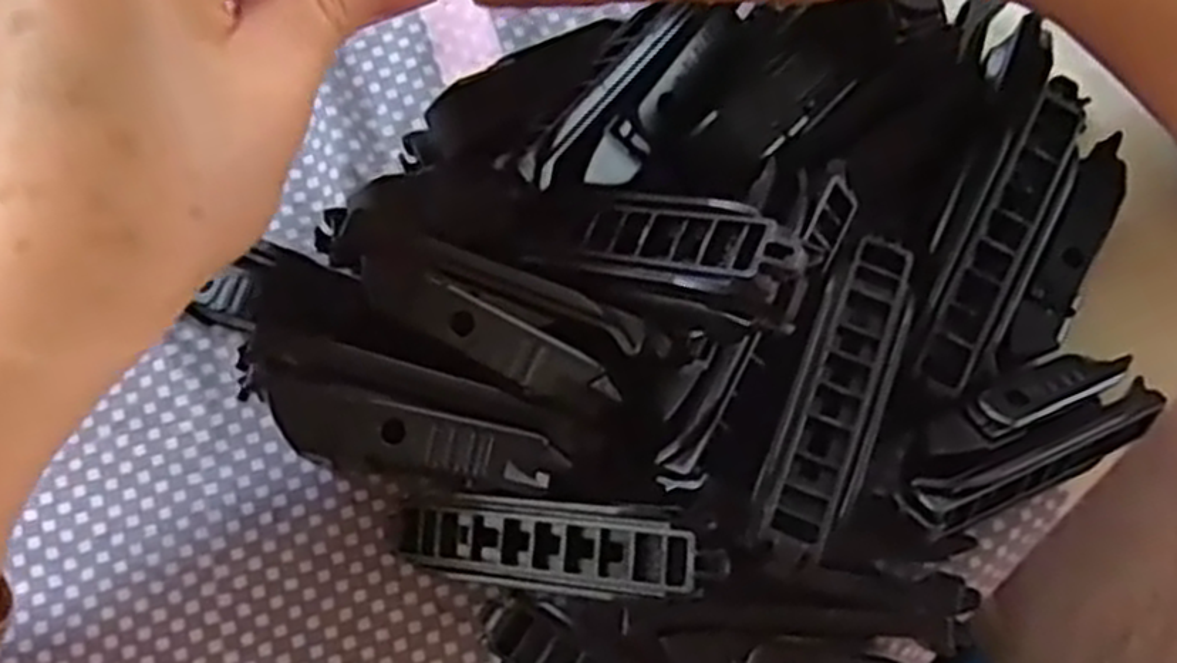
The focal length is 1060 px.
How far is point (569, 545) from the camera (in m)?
0.227
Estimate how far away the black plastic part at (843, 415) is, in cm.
22.4
